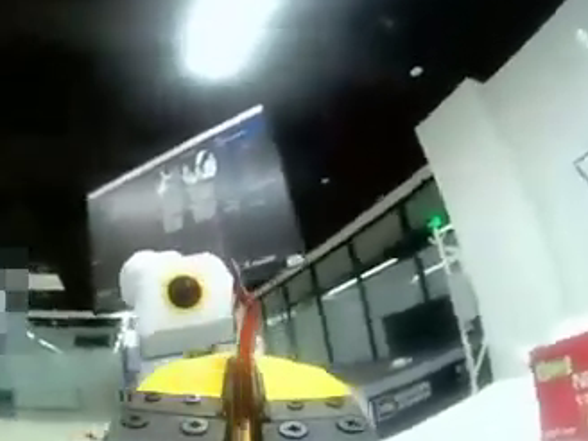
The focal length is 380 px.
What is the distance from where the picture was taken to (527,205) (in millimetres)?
2234

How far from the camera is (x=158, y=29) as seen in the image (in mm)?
1775

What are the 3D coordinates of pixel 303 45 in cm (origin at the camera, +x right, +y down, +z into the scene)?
(8.0, -103.7, 209.6)

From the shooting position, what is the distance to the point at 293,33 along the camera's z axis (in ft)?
6.544

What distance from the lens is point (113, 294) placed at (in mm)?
850

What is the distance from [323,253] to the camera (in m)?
4.903

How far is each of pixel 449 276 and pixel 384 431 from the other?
41.41 inches

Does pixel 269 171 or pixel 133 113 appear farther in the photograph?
pixel 133 113

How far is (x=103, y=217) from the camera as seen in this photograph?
0.921 m

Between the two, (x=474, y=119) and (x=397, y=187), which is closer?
(x=474, y=119)

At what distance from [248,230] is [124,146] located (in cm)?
217.2

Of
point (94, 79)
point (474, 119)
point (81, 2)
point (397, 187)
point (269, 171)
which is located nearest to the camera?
point (269, 171)

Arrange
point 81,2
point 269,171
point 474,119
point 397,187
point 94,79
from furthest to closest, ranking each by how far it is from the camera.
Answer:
point 397,187, point 474,119, point 94,79, point 81,2, point 269,171

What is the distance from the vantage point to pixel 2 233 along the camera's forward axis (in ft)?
9.933

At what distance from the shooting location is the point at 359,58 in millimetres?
2262

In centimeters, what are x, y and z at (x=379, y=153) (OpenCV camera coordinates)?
(77.1, -58.4, 330.4)

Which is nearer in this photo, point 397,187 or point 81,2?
point 81,2

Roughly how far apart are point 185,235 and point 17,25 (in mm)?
1757

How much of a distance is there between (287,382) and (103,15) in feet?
6.918

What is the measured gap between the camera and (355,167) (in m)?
3.424

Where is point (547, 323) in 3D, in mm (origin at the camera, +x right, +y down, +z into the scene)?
(1711, 731, 2060)

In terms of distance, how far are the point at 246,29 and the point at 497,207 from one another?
2033 mm

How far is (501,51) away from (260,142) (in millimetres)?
2597
